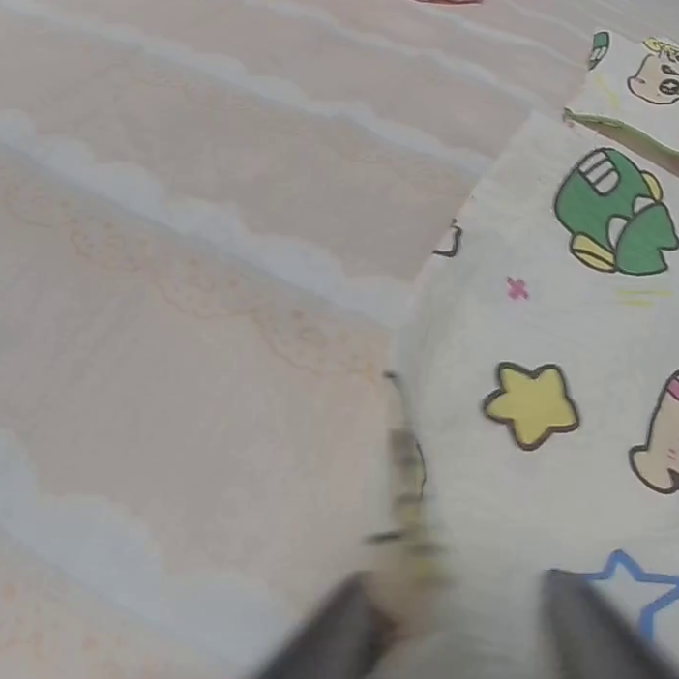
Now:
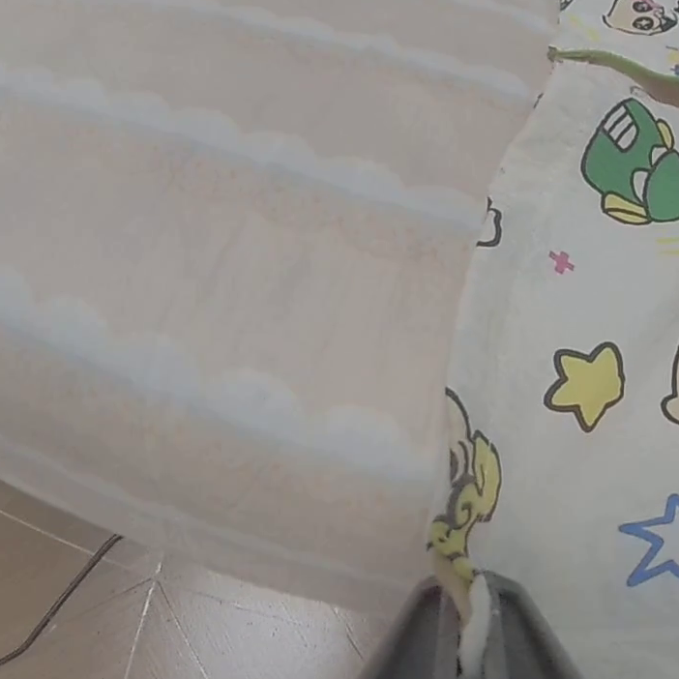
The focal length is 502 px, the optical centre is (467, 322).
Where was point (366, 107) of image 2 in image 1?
[149, 362]
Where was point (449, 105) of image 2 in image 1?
[293, 361]
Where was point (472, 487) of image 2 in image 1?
moved
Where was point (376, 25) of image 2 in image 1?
[237, 180]
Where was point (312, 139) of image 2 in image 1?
[45, 429]
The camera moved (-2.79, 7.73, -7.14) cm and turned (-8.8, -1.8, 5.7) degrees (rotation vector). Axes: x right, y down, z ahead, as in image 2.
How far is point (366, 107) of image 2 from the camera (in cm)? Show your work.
In image 1: (149, 362)
Lens distortion: too large to triangulate
Depth by eye ~ 17.1 cm
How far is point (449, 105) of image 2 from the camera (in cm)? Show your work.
In image 1: (293, 361)
Lens distortion: too large to triangulate
Depth by eye ~ 18.1 cm
